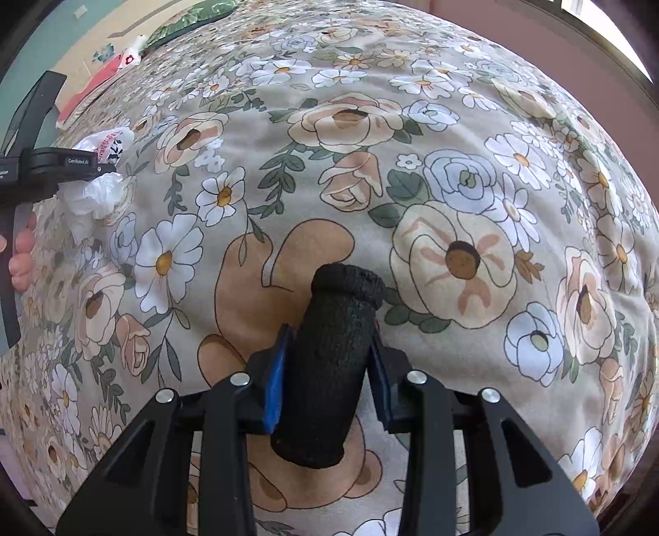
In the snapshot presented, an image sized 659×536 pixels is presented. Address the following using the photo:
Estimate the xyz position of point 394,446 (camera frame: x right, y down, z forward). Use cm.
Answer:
(3.4, 8.7, 10.0)

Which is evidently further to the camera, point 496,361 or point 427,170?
point 427,170

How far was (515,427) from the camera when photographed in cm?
4.5

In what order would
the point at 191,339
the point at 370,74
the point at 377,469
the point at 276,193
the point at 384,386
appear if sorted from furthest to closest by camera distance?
the point at 370,74, the point at 276,193, the point at 191,339, the point at 377,469, the point at 384,386

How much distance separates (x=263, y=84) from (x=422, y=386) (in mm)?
321

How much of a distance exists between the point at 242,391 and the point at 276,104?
0.250 m

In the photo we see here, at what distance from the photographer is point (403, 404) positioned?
0.066 meters

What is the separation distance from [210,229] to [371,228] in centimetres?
11.0

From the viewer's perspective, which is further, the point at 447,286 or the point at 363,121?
the point at 363,121

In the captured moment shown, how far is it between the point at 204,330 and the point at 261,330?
0.040 m

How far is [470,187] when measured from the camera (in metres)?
0.135

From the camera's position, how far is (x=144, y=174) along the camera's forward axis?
20.2cm

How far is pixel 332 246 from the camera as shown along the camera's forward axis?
13.7 centimetres

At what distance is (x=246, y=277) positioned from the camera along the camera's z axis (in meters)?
0.143

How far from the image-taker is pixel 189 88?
0.280 m

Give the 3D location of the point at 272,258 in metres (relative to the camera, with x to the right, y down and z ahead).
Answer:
(-0.031, -0.007, 0.143)

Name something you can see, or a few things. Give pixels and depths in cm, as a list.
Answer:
- black foam tube (329, 363): 8.6 cm

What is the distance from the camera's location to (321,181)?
157mm
